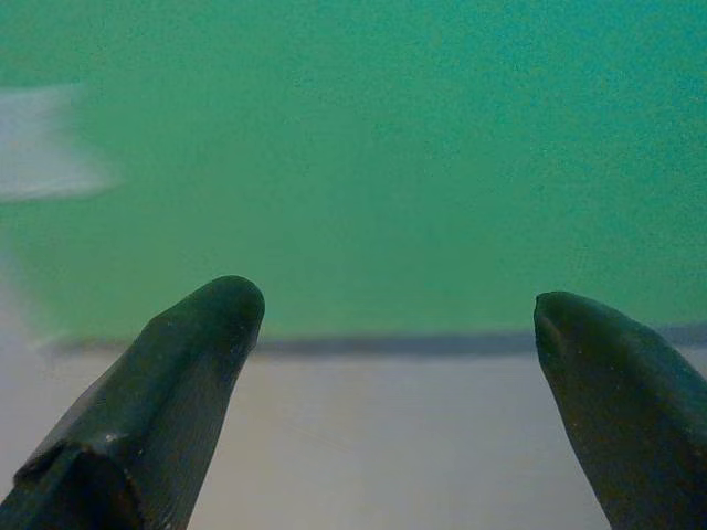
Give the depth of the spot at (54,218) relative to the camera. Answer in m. 0.216 meters.
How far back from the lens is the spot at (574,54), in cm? 16.7 centimeters.
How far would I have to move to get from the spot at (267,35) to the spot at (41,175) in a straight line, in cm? 12.4 centimeters.
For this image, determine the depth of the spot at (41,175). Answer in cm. 20.3 centimeters.
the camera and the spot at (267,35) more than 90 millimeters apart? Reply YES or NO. YES.
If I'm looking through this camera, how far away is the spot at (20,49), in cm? 17.4 centimeters.
